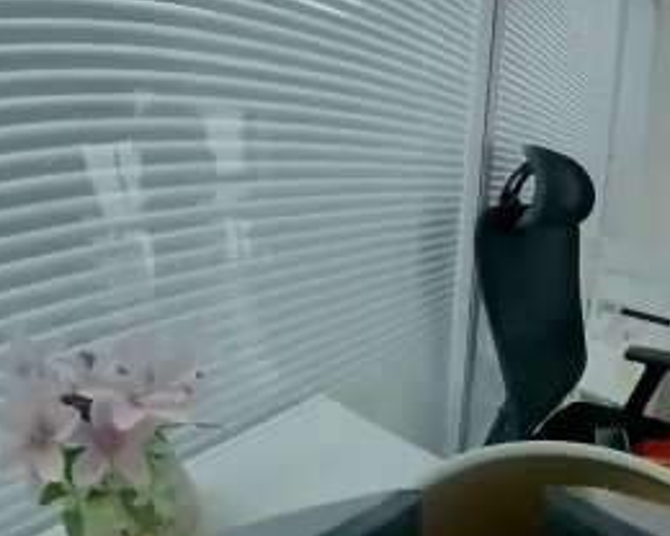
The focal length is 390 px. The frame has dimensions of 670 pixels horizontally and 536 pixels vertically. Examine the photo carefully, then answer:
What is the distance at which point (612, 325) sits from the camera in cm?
139.9

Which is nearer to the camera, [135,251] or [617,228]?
[135,251]

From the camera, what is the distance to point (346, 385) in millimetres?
642

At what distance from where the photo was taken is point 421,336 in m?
0.761

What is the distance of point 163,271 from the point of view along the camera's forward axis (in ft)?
1.416

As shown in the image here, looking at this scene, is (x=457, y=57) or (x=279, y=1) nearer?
(x=279, y=1)

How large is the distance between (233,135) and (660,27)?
3.197m

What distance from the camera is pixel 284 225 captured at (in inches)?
20.49

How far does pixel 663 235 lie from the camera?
217.2 cm

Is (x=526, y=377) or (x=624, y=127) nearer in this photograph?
(x=526, y=377)

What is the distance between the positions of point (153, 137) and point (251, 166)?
0.115 metres

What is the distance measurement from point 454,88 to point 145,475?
72.5 centimetres

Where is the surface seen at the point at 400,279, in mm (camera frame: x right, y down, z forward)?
(114, 20, 691)

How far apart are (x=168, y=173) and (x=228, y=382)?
251 mm

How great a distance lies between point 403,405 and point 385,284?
27.2cm

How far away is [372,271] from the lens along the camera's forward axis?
0.641m

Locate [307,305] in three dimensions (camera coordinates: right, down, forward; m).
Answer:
(-0.039, 0.052, 0.566)

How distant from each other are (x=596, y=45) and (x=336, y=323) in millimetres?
1376

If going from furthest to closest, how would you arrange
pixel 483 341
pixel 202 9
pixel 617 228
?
pixel 617 228
pixel 483 341
pixel 202 9

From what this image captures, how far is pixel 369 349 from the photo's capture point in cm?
66.9

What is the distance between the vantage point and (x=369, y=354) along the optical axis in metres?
0.670

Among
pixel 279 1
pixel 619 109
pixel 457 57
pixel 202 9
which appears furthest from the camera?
pixel 619 109

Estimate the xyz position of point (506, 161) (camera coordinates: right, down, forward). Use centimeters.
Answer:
(37.9, -26.0, 83.0)
